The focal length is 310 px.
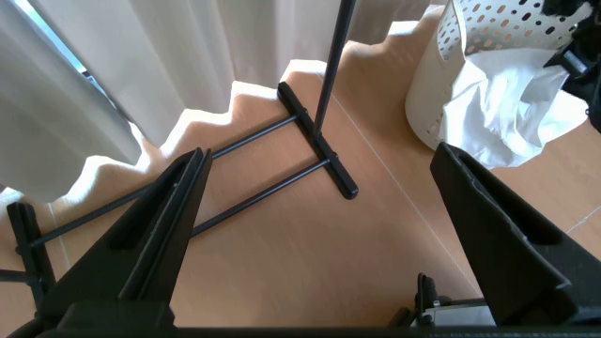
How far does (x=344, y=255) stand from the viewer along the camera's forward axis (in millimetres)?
790

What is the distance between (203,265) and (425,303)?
510 millimetres

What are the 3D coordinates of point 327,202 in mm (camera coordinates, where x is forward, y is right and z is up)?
(841, 81, -91)

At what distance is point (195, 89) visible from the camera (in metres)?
0.788

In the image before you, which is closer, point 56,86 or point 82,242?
point 56,86

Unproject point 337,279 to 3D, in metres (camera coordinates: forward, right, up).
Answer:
(0.767, 0.100, -0.276)

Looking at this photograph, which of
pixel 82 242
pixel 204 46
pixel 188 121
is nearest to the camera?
pixel 204 46

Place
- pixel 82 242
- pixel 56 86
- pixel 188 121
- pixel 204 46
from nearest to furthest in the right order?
pixel 56 86, pixel 204 46, pixel 82 242, pixel 188 121

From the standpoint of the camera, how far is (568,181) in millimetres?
918

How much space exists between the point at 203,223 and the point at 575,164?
1.123 m

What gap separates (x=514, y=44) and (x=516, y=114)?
16.40 inches

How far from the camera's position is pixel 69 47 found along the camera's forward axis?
0.478m

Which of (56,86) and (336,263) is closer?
(56,86)

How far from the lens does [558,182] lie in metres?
0.914

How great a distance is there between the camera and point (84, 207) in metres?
0.797

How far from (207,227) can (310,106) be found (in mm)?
471

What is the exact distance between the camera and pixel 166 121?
817 millimetres

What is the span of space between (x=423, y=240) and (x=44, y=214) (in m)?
0.990

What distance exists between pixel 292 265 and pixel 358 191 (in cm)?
27.0

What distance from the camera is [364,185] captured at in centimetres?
86.7

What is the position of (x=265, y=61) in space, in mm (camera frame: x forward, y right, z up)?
(840, -89, 295)

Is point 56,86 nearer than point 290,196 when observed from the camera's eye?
Yes

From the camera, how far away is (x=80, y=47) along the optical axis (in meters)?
0.488
